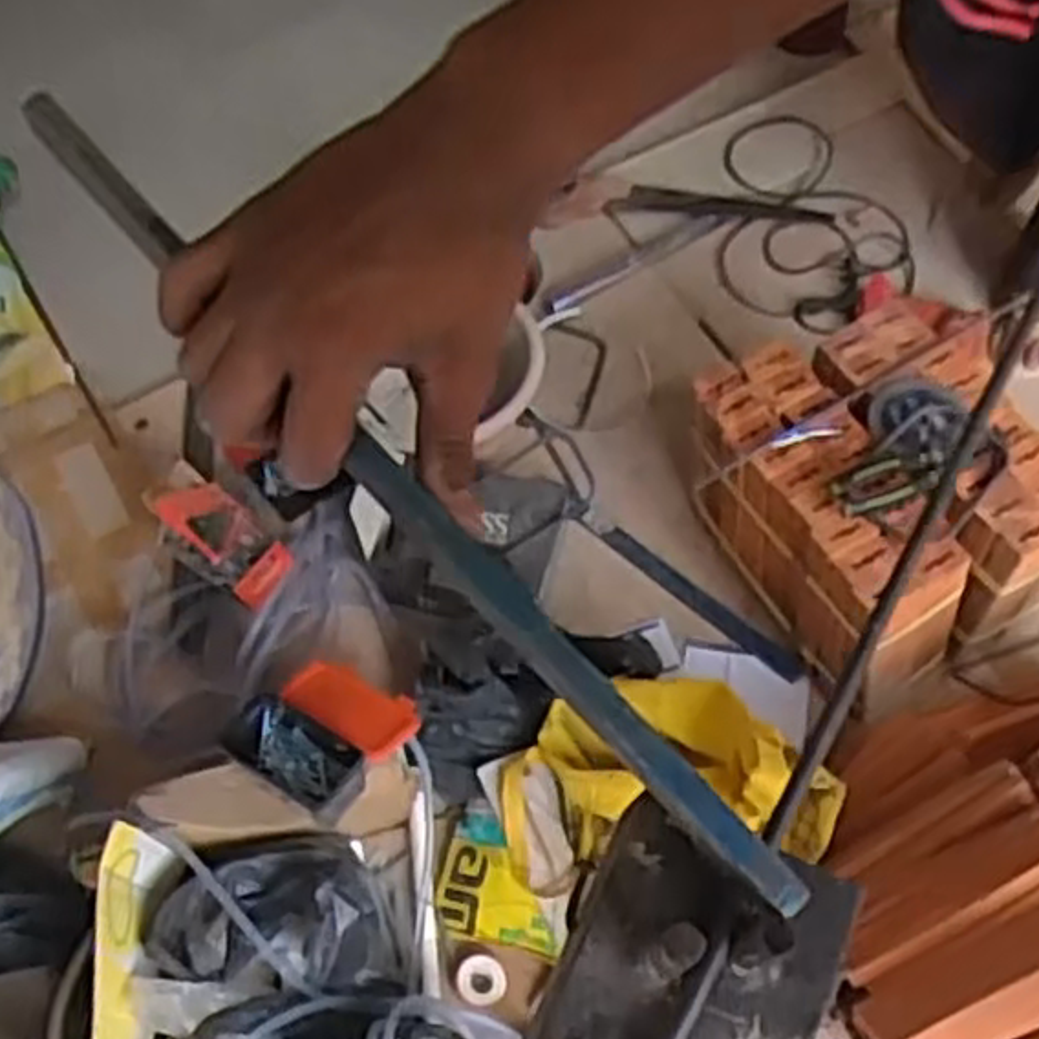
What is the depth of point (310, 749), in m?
1.256
